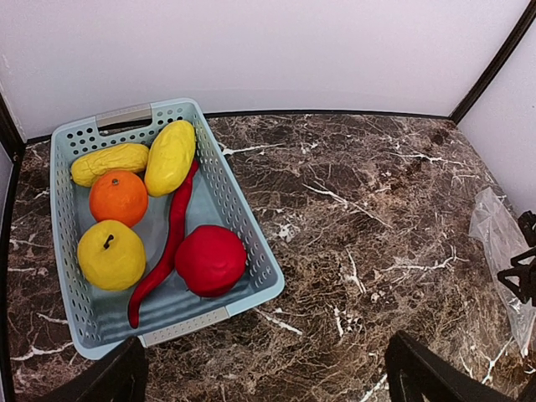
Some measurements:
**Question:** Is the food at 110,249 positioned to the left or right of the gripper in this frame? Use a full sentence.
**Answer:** To grasp the food at 110,249, the jaws have to slide left.

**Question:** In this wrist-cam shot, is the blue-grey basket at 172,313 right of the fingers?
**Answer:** no

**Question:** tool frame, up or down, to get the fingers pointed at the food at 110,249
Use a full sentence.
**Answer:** In the gripper's frame, the vertical direction toward the food at 110,249 is down.

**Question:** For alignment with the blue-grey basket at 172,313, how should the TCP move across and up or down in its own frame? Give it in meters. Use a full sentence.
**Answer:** The in-plane displacement from the gripper axis to the blue-grey basket at 172,313 amounts to 0.104 meters left and 0.149 meters down.

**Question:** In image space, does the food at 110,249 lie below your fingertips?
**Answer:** No.

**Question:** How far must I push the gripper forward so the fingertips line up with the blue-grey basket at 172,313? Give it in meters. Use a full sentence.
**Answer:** Measured along the approach axis, the fingertips are short of the blue-grey basket at 172,313 by 0.159 meters.

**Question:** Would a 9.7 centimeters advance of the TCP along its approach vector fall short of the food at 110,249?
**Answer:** yes

